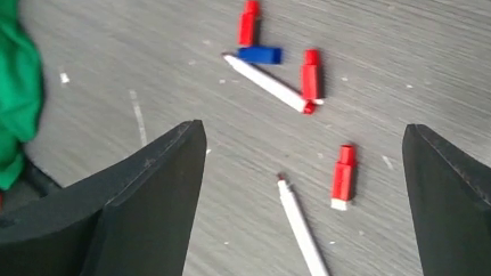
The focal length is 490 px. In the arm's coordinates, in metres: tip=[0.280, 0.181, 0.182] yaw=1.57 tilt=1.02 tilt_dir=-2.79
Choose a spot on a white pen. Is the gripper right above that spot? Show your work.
White pen: at (287, 199)
Where the gripper would land: (443, 116)
Offset right in the image ≈ -0.108 m
Offset up in the image ≈ -0.059 m
Image right, in the arm's axes = (cos(yaw), sin(yaw)) = (cos(1.57), sin(1.57)) = (0.001, 1.000)
Image up, in the arm's axes = (-sin(yaw), cos(yaw)) = (-1.000, 0.001)
Move = offset right × image right + offset up × image up = -0.108 × (0.001, 1.000) + (-0.059) × (-1.000, 0.001) = (0.059, -0.108) m
Target = tip + move = (0.280, 0.181) + (0.059, -0.108) = (0.339, 0.073) m
Distance to move = √(0.059² + (-0.108)²) = 0.123 m
Lined up (within 0.02 m)? 0.123 ≥ 0.02, so no
